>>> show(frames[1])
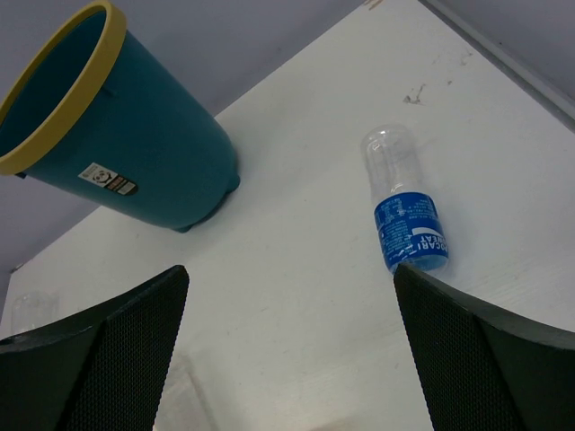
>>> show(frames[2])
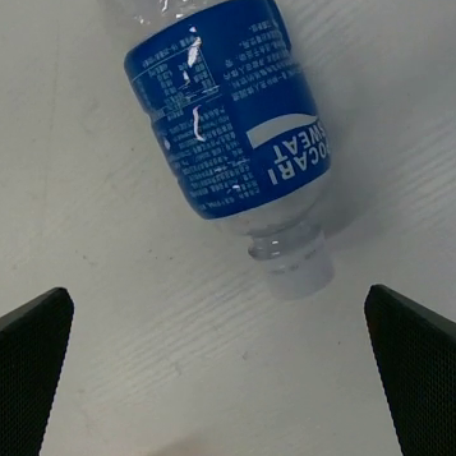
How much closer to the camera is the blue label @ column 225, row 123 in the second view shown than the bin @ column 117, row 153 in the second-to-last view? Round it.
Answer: 24 centimetres
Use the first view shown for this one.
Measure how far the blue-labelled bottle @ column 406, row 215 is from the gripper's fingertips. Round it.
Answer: 22 centimetres
